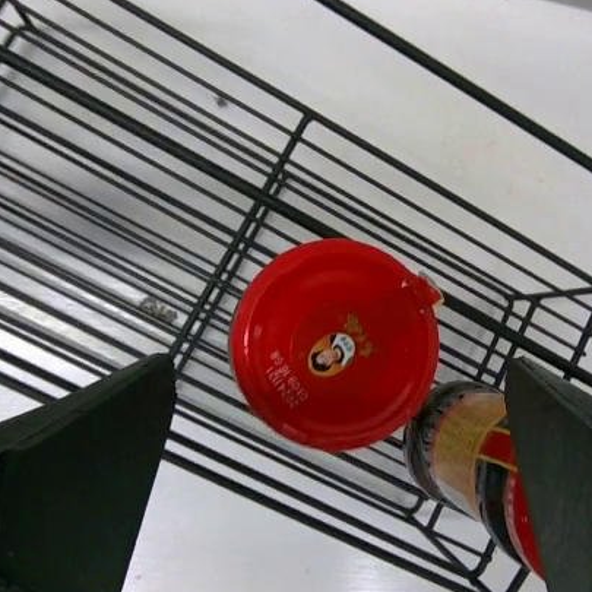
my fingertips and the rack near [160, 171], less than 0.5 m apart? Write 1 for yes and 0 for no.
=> 1
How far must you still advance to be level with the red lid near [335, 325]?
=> approximately 0.025 m
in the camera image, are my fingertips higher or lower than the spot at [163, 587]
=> higher
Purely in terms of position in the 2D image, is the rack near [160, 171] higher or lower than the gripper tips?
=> higher
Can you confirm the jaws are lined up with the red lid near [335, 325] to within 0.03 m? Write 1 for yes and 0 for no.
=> 1
